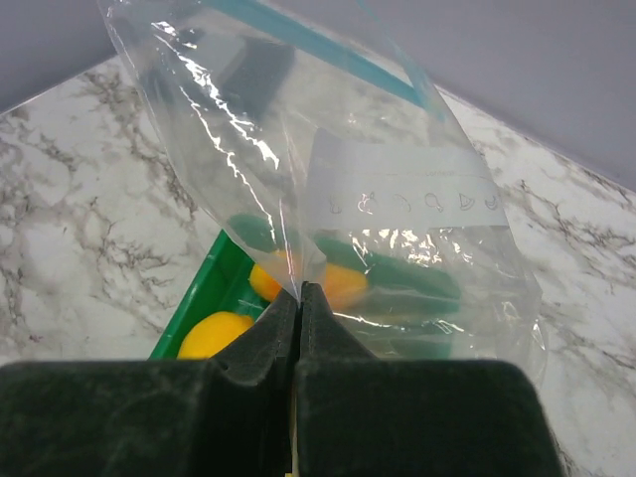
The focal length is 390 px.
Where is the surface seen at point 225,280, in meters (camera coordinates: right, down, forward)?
(-0.102, 0.042, 0.416)

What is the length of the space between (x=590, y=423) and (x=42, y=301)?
58.0cm

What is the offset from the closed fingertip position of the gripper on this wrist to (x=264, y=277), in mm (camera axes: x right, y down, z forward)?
(-50, 17, 238)

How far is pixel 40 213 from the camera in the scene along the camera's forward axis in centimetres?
49.0

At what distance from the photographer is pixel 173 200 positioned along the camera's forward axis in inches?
19.72

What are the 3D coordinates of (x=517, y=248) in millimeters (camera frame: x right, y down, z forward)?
(227, 9, 449)

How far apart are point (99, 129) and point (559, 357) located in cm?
66.2

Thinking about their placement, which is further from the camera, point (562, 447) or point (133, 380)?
point (562, 447)

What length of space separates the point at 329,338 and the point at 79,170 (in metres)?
0.56

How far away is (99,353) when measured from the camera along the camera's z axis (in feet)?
1.31

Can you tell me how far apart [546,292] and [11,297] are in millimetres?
601

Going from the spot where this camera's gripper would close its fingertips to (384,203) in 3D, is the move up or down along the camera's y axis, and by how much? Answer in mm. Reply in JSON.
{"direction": "up", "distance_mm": 48}

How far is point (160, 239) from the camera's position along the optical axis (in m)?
0.47

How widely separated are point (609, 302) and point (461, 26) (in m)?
0.41

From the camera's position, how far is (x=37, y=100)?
0.60 m

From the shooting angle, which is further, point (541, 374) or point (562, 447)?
point (541, 374)

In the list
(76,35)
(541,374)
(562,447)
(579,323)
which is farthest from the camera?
(76,35)

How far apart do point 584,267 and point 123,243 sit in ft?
1.80

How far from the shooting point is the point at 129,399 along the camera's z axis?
3.1 centimetres

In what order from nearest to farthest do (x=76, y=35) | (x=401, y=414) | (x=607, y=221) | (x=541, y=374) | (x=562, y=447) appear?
(x=401, y=414), (x=562, y=447), (x=541, y=374), (x=607, y=221), (x=76, y=35)

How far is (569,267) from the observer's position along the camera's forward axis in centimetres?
45.3

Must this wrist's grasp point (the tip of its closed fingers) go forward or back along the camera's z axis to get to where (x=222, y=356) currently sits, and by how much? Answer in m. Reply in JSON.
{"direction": "back", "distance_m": 0.068}

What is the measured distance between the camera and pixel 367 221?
28.1 centimetres

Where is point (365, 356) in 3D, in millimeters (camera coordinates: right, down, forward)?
(9, 23, 78)

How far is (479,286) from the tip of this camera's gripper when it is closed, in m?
0.25

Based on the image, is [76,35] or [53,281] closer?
[53,281]

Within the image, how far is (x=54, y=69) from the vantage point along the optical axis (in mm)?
649
